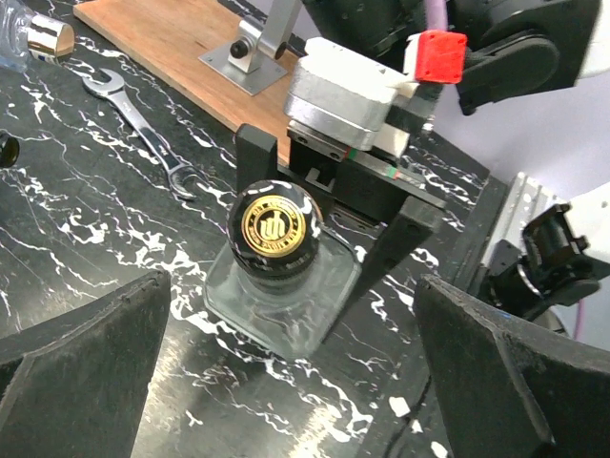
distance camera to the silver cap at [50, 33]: 31.6 centimeters
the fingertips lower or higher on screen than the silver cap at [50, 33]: Lower
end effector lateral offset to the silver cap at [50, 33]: Left 18.9 centimeters
